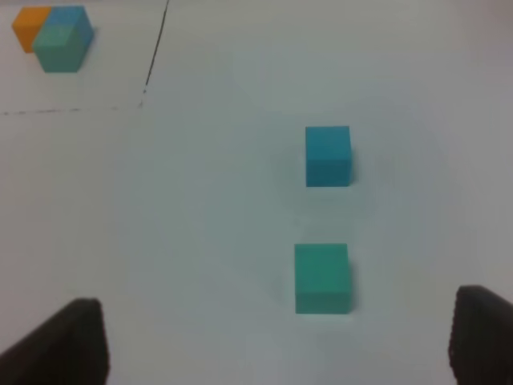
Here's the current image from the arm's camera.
**Question:** Relative to the hand, does the blue cube at (328, 156) fall on the left or right? Reply in plain English.
**Answer:** With the gripper as reference, the blue cube at (328, 156) sits to the right.

**Question:** How far should the end effector advance along its axis to be level with the blue cube at (328, 156)? Answer in cm. Reply in plain English.
**Answer:** The along-axis distance from the fingertips to the blue cube at (328, 156) works out to 26.0 centimeters.

